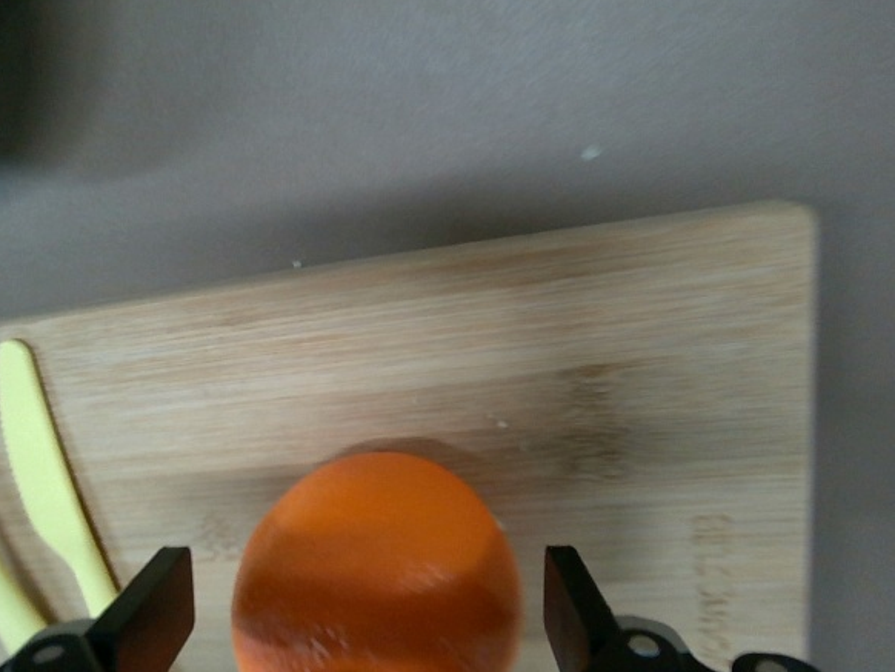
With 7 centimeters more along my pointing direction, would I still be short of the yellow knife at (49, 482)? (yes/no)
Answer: No.
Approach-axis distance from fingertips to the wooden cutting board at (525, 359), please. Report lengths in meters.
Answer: Around 0.005 meters forward.
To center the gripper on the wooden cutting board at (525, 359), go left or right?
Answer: Right, I think.
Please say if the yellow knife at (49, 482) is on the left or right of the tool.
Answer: Left.
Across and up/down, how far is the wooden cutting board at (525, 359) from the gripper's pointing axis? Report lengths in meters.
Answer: Shift 0.043 meters right and 0.055 meters up.
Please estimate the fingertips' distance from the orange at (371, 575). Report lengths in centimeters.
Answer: I estimate 3.0 centimeters.
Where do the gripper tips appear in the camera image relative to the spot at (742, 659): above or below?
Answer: In the camera image, the gripper tips are above the spot at (742, 659).
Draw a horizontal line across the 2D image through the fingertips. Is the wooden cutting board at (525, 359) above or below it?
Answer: The wooden cutting board at (525, 359) appears above the fingertips in the 2D image.
